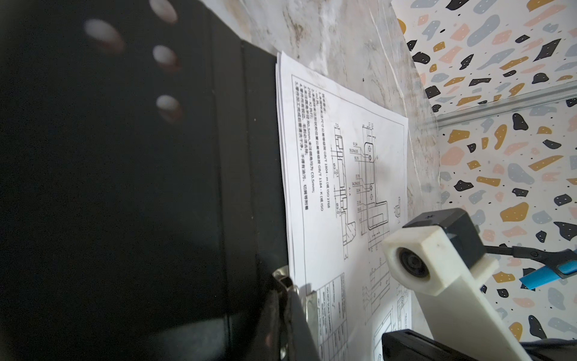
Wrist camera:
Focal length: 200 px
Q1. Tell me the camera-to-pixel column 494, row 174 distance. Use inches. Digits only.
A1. 22.5

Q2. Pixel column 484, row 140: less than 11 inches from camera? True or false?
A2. false

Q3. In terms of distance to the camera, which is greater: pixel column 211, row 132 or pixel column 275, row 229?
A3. pixel column 275, row 229

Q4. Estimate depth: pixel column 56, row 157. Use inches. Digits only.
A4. 1.9

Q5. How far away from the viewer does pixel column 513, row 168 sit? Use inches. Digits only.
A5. 21.6

